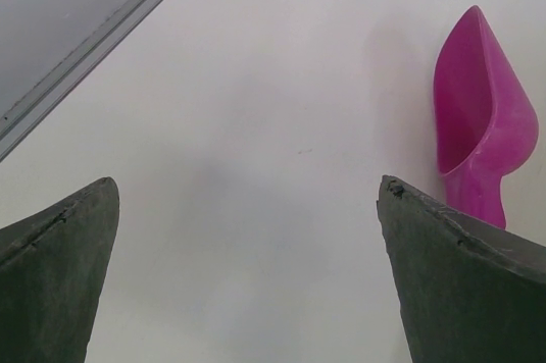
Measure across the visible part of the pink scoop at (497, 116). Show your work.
Physical size ≈ 5.7 cm
Endpoints: (436, 120), (535, 114)
Size in pixels = √((535 - 436)² + (120 - 114)²) = 99 px
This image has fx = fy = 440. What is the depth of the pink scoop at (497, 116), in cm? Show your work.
Depth = focal length · physical size / size in pixels = 440 · 5.7 / 99 = 25.3 cm
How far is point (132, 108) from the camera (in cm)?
29.2
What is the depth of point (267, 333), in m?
0.21
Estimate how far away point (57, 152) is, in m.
0.27
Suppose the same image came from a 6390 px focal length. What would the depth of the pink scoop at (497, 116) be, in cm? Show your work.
Depth = focal length · physical size / size in pixels = 6390 · 5.7 / 99 = 367.9 cm
